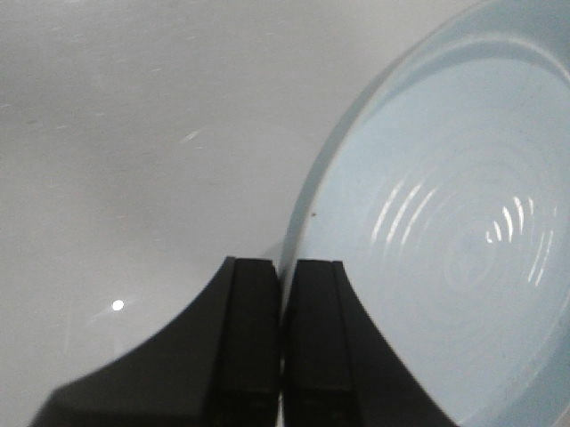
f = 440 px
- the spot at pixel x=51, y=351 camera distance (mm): 215
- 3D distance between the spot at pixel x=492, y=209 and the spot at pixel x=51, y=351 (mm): 211
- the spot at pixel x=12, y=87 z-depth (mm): 206
